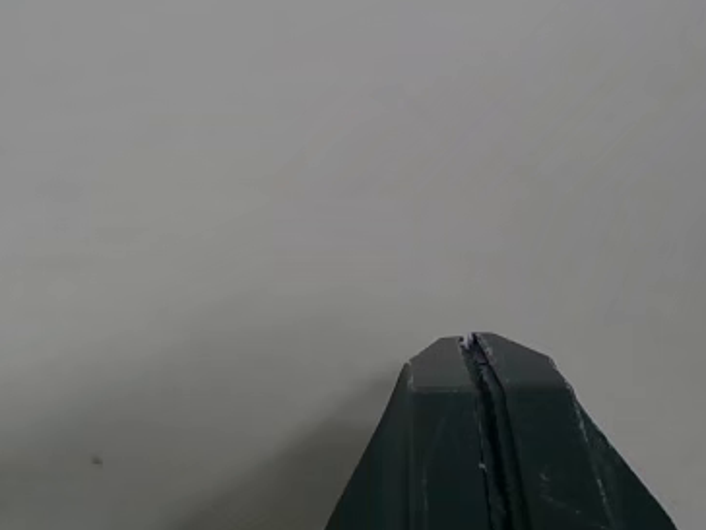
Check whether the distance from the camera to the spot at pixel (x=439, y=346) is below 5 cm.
no

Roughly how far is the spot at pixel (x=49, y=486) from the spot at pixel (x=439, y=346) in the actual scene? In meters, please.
0.055

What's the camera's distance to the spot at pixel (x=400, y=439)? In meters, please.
0.070

